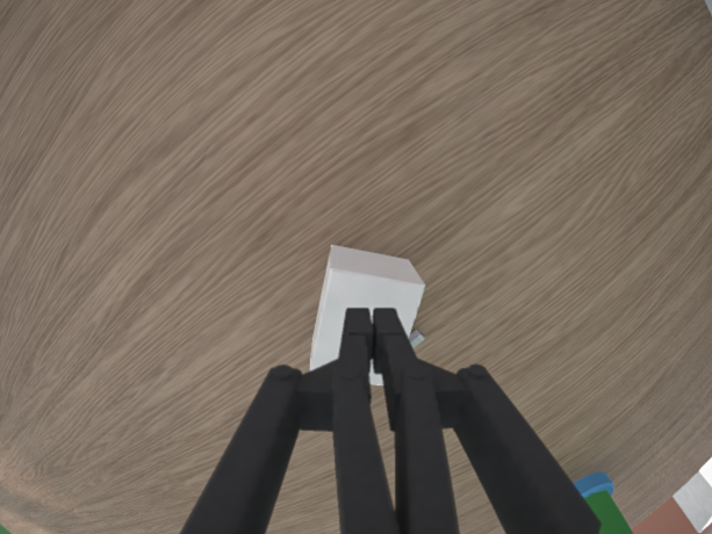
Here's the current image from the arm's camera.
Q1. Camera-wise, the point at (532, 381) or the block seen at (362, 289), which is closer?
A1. The block seen at (362, 289)

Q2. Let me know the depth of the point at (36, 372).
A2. About 17.7 centimeters

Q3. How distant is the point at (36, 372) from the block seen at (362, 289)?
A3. About 26.7 centimeters

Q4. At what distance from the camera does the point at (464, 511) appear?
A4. About 24.4 centimeters

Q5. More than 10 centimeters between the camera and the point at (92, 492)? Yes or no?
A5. Yes

